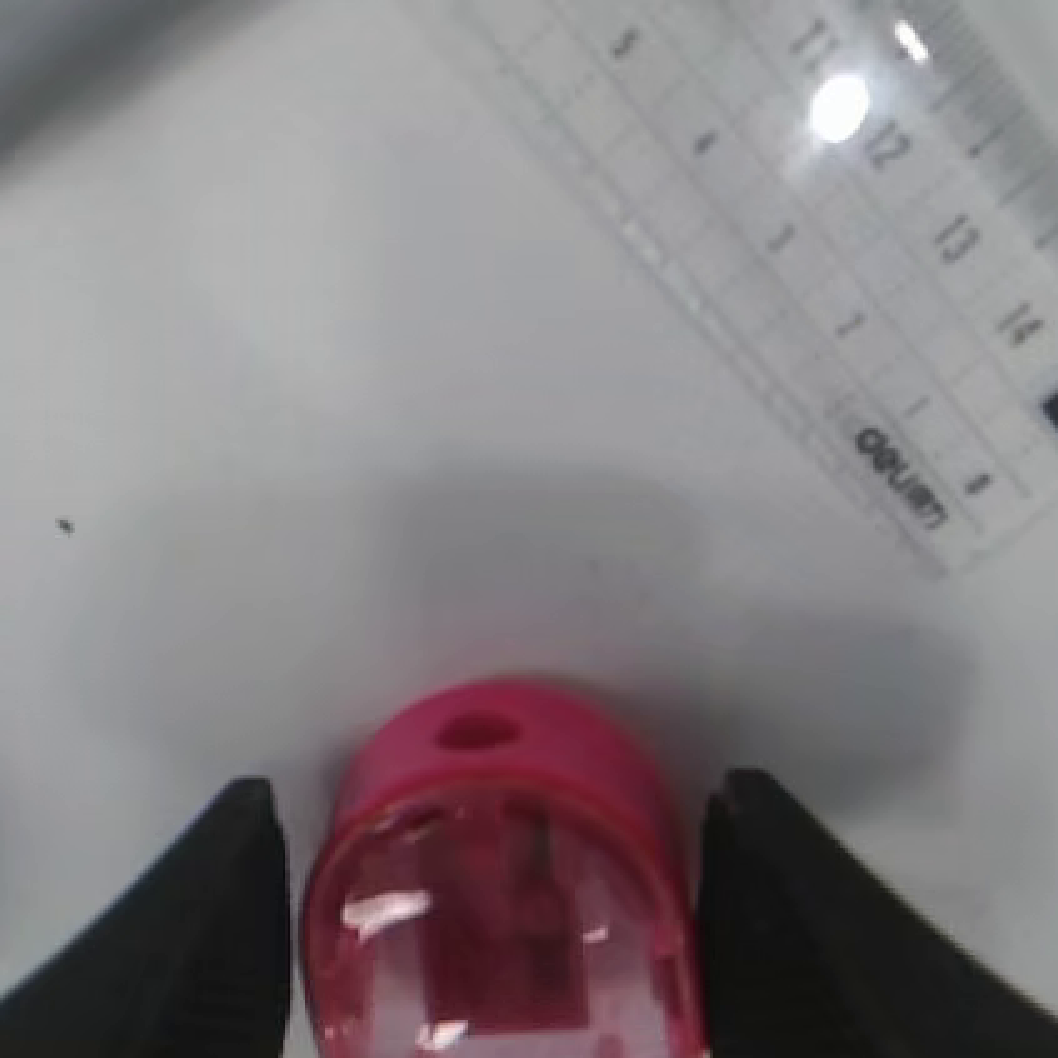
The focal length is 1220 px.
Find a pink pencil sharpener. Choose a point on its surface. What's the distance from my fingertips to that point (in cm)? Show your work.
Where the fingertips would meet: at (489, 811), depth ≈ 12.1 cm
Pink pencil sharpener: at (501, 916), depth ≈ 11.1 cm
Ahead = object depth - fingertip depth = 11.1 - 12.1 = -1.0 cm
Right of the fingertips ≈ 0.1 cm
Down from the fingertips ≈ 0.7 cm
Total distance = √(ahead² + right² + down²) = √((-1.0)² + 0.1² + 0.7²) = 1.2 cm
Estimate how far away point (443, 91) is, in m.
0.103
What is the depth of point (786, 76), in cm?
9.8
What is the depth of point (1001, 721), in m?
0.119
